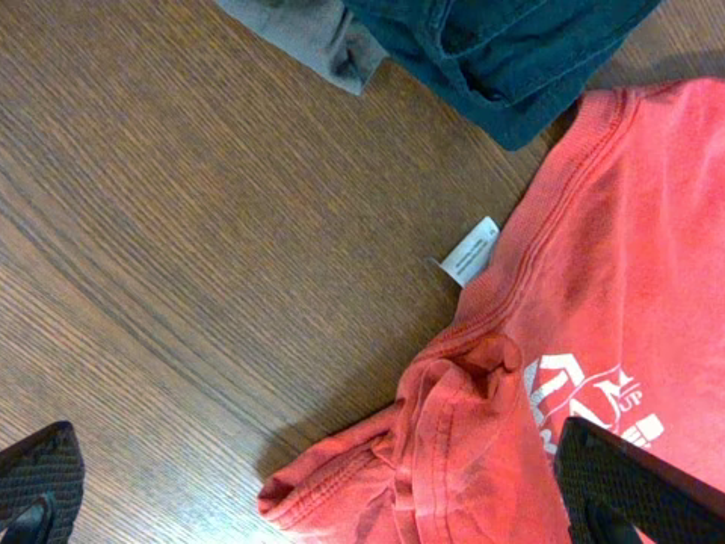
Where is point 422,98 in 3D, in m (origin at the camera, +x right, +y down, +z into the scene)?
(0.026, -0.076, 0.217)

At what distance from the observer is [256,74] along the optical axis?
19.7 cm

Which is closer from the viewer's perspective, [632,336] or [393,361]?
[393,361]

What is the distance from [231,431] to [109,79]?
6.23 inches

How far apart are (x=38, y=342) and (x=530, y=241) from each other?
8.85 inches

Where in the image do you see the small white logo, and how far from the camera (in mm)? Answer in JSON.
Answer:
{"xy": [595, 401], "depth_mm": 270}

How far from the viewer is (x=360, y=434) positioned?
0.762ft

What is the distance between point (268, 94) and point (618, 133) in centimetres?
16.4

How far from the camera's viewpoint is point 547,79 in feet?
0.585

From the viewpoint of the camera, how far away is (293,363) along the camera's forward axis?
0.736ft

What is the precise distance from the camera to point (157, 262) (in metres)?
0.200

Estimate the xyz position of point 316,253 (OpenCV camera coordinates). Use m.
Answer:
(-0.021, -0.008, 0.217)

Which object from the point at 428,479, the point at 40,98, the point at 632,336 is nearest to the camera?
the point at 40,98

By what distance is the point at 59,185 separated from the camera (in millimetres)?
184

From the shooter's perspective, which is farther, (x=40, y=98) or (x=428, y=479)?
(x=428, y=479)

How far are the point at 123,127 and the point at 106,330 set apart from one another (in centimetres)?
8.4

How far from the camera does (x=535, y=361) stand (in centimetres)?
25.6

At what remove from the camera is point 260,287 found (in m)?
0.214
